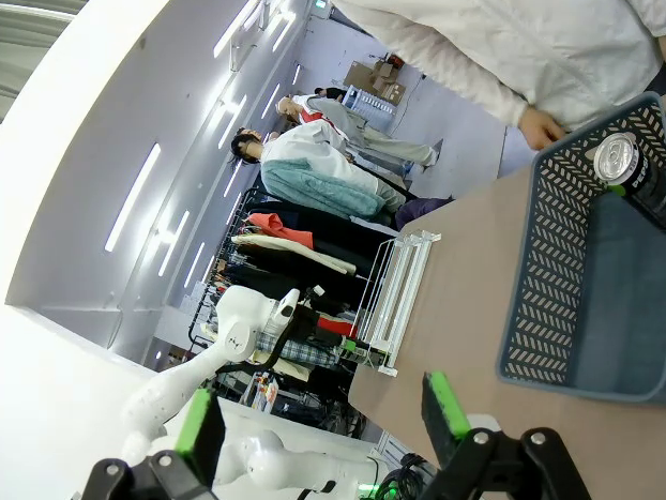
**Tell me the distance from the viewpoint to the surface at (625, 60).**
about 0.463 meters

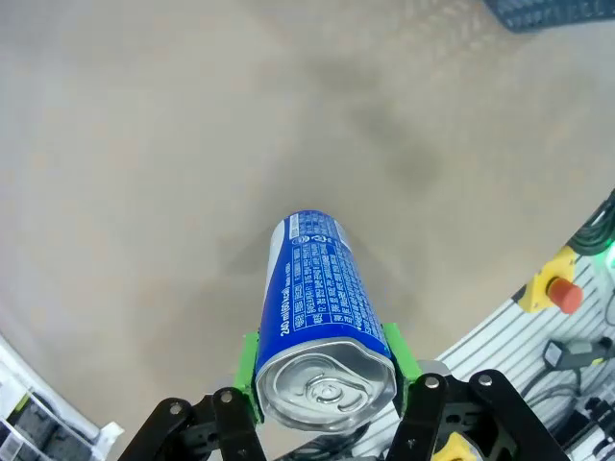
**Tell me the distance from the viewpoint to the surface at (484, 190).**
about 0.242 meters

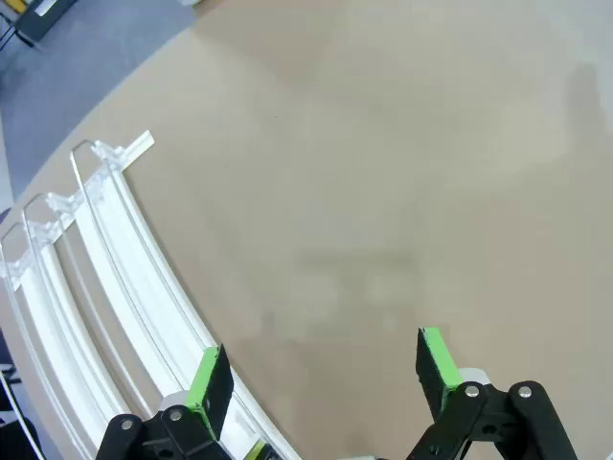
**Tell me the distance from the viewpoint to the surface at (360, 45).**
about 0.269 meters

